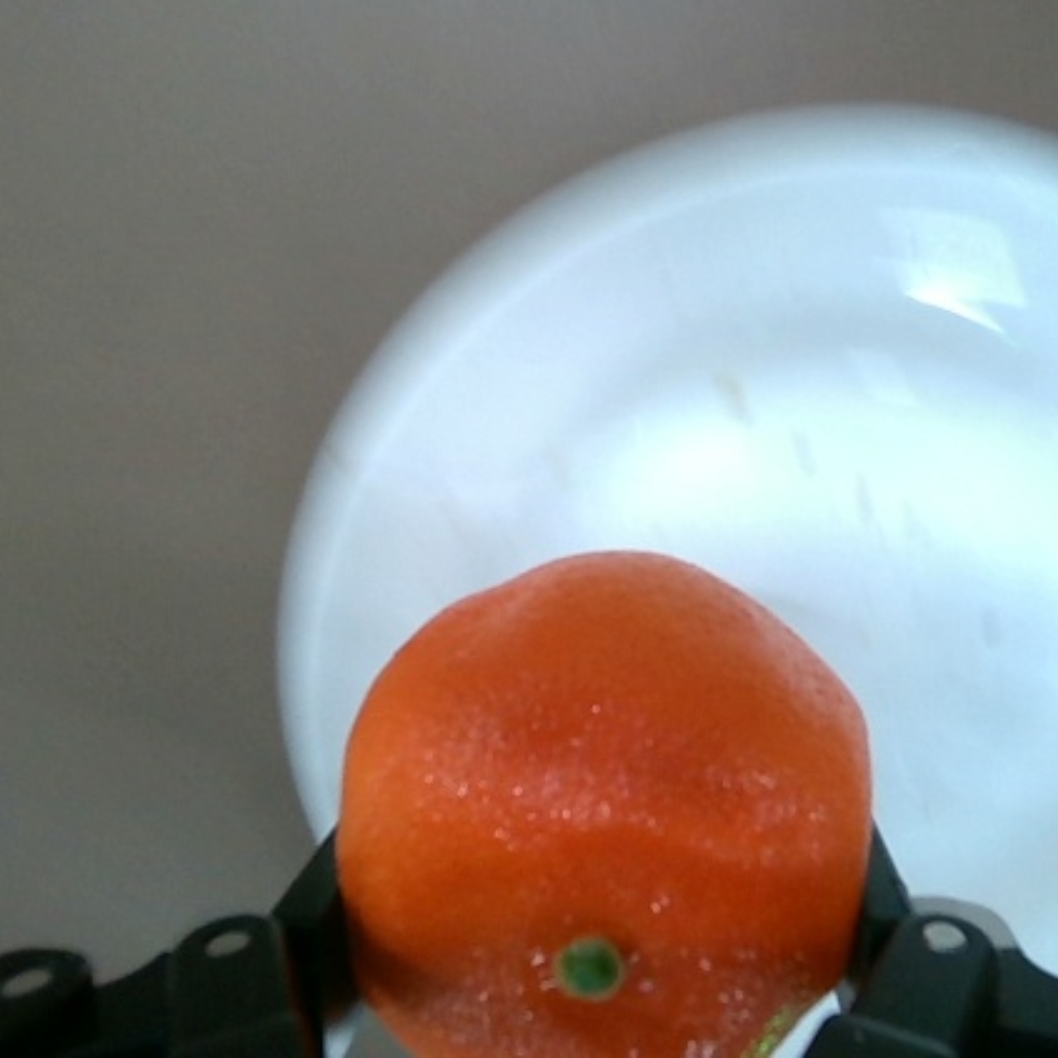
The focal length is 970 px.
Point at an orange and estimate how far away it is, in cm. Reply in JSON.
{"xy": [604, 839], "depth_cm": 11.0}
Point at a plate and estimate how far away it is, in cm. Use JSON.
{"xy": [909, 368], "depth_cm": 21.6}
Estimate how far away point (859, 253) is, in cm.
21.1
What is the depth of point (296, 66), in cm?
20.4
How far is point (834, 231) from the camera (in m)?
0.21
